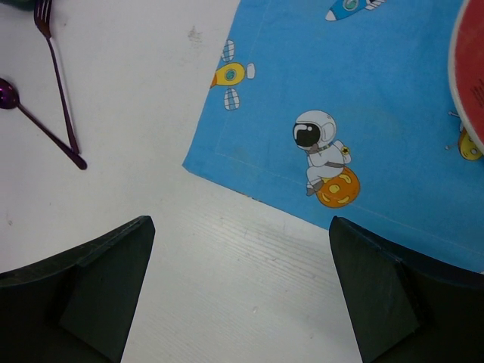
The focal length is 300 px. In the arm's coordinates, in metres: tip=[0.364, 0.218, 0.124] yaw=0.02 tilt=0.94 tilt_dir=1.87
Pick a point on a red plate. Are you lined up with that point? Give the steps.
Red plate: at (470, 68)
Going straight down, the gripper lands at: (291, 207)
Gap right in the image ≈ 0.126 m
Gap up in the image ≈ 0.095 m
Image right, in the arm's axes = (cos(yaw), sin(yaw)) = (cos(0.02), sin(0.02)) = (1.000, 0.020)
Image up, in the arm's axes = (-sin(yaw), cos(yaw)) = (-0.020, 1.000)
Move = gap right × image right + gap up × image up = 0.126 × (1.000, 0.020) + 0.095 × (-0.020, 1.000) = (0.124, 0.098) m
Goal = tip + move = (0.364, 0.218) + (0.124, 0.098) = (0.488, 0.316) m
Distance to move = √(0.124² + 0.098²) = 0.158 m
Lined up (within 0.02 m)? 0.158 ≥ 0.02, so no
